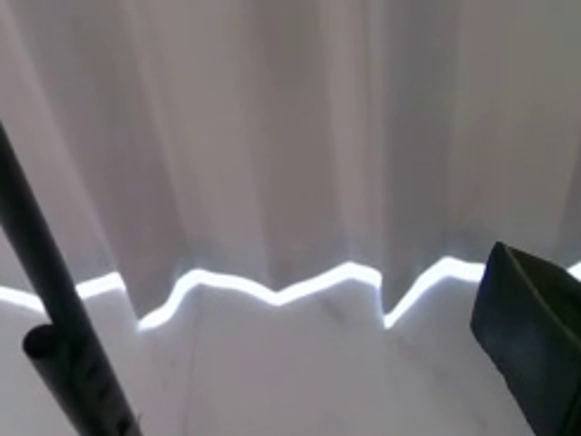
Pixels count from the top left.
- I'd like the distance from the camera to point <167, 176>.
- Depth: 111.7 centimetres.
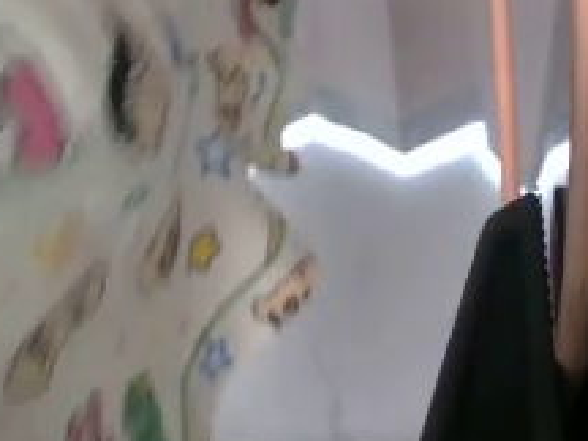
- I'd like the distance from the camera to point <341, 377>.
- Depth: 114.6 centimetres.
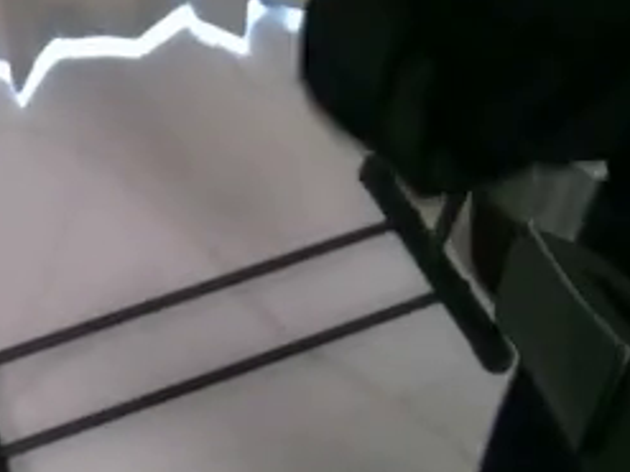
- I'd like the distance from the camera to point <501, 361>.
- Depth: 124.6 centimetres.
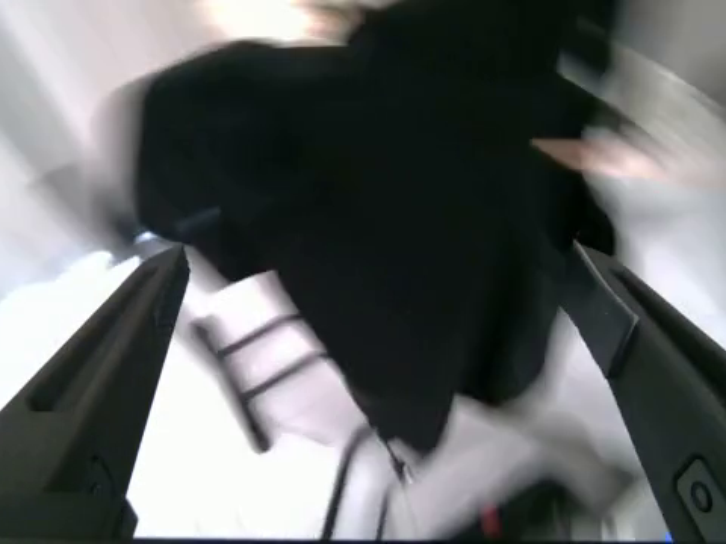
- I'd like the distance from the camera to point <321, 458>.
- Depth: 112.0 centimetres.
